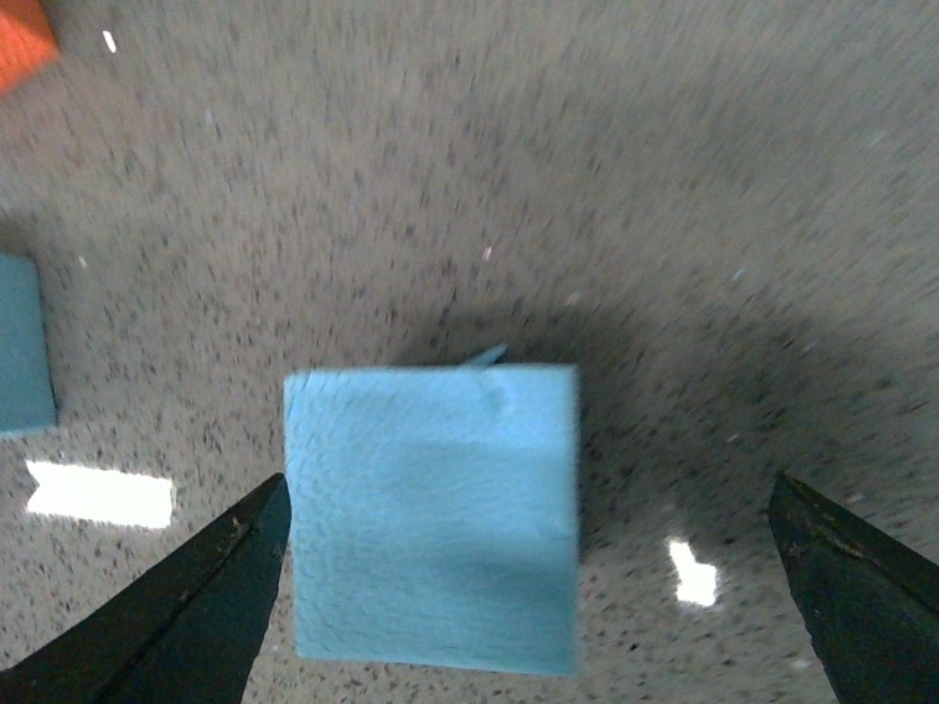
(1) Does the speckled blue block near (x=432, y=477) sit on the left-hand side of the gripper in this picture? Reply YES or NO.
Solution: YES.
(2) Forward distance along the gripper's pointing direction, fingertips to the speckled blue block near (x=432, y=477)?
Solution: Approx. 0.009 meters.
